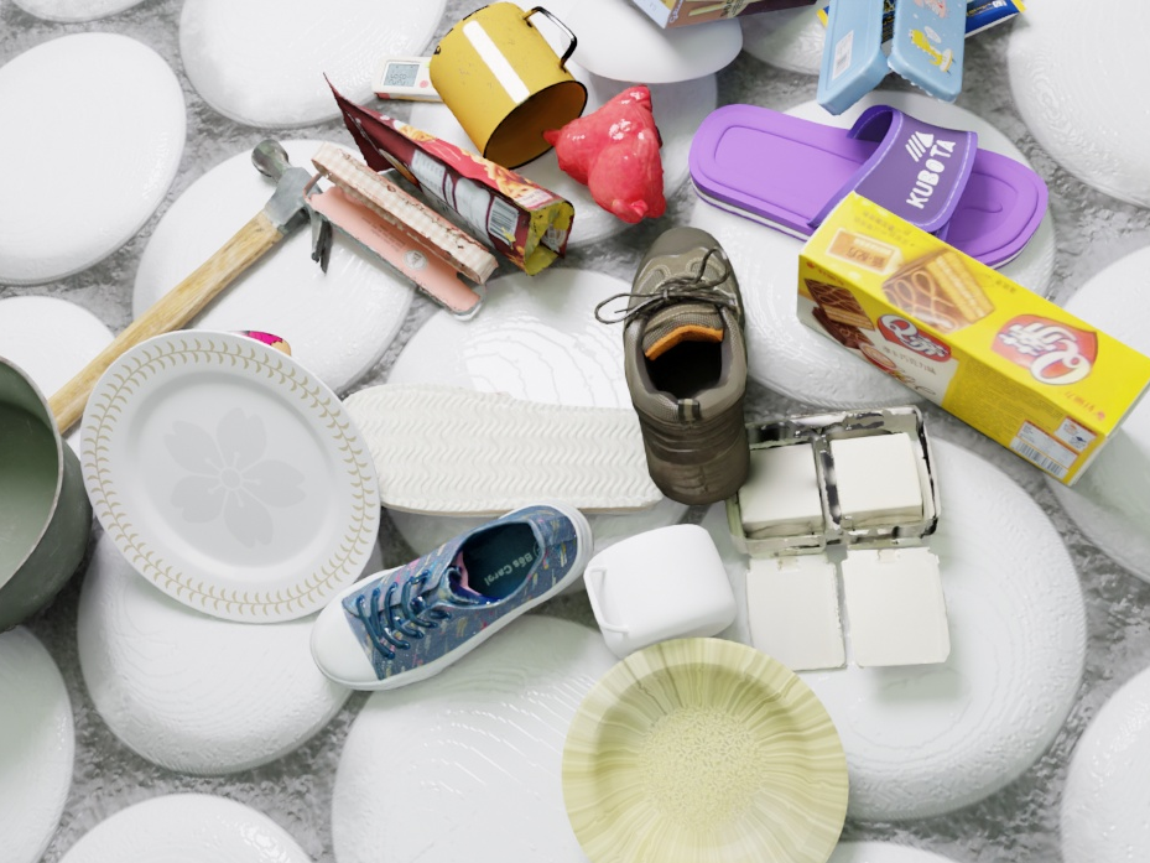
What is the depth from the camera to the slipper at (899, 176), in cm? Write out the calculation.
Edges: (691, 151), (1046, 201)
Actual span parallel to the image plane ~ 26.9 cm
Apparent span = sqrt((1046 - 691)**2 + (201 - 151)**2) = 359 px
Focal length ~ 1140 px
Distance from the camera = focal length * actual span / apparent span = 1140 * 26.9 / 359 = 85.4 cm
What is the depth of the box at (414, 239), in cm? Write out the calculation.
Edges: (312, 156), (483, 284)
Actual span parallel to the image plane ~ 17.6 cm
Apparent span = sqrt((483 - 312)**2 + (284 - 156)**2) = 214 px
Distance from the camera = focal length * actual span / apparent span = 1140 * 17.6 / 214 = 93.8 cm
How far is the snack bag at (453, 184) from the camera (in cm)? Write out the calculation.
Edges: (326, 84), (574, 213)
Actual span parallel to the image plane ~ 22.3 cm
Apparent span = sqrt((574 - 326)**2 + (213 - 84)**2) = 280 px
Distance from the camera = focal length * actual span / apparent span = 1140 * 22.3 / 280 = 90.8 cm
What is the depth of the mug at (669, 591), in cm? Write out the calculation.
Edges: (592, 610), (725, 569)
Actual span parallel to the image plane ~ 9.6 cm
Apparent span = sqrt((725 - 592)**2 + (610 - 569)**2) = 139 px
Distance from the camera = focal length * actual span / apparent span = 1140 * 9.6 / 139 = 78.7 cm
